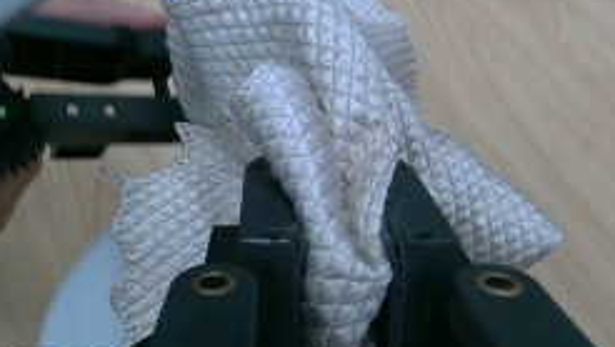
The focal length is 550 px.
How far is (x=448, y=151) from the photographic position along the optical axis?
114 mm

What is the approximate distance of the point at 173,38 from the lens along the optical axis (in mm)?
137

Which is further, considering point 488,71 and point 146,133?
point 488,71

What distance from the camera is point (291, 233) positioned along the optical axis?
0.078 meters

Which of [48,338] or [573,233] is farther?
[573,233]

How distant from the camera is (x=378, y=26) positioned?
126 mm

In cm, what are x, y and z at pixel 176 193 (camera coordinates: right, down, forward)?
(-3.0, 0.5, 12.4)

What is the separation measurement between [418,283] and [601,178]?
24.9cm

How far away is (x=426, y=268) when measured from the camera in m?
0.076

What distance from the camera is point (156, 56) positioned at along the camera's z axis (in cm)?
15.9

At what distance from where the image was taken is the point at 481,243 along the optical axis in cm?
11.6

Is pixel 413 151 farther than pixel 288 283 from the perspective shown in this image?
Yes

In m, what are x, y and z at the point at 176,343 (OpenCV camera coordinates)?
(-0.014, 0.018, 0.058)

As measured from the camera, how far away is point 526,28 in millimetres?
336

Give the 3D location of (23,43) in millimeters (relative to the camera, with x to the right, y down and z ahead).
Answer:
(-76, -35, 141)

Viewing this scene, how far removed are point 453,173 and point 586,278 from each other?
184mm

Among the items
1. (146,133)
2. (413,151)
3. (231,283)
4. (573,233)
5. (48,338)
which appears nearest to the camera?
(231,283)

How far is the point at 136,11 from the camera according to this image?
16.5cm

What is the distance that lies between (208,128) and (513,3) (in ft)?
0.901

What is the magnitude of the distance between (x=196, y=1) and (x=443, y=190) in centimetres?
6.5

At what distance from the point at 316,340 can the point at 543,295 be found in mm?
32

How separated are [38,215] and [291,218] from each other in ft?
0.761

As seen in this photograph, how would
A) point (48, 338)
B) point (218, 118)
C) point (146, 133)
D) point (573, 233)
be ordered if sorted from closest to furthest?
1. point (218, 118)
2. point (146, 133)
3. point (48, 338)
4. point (573, 233)
